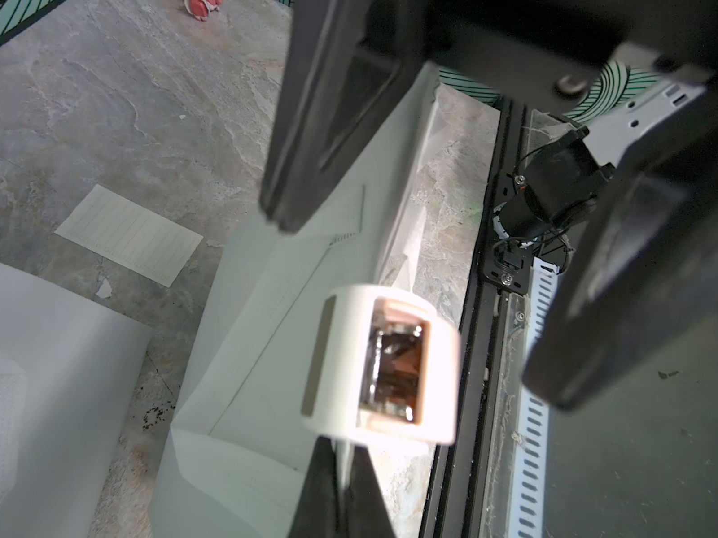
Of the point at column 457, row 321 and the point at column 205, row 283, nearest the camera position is the point at column 205, row 283.
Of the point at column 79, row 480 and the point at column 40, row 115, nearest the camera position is the point at column 79, row 480.
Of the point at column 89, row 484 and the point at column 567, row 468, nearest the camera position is the point at column 89, row 484.
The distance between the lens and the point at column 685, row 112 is 8.4cm.
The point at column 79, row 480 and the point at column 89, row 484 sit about 1.6cm from each other.
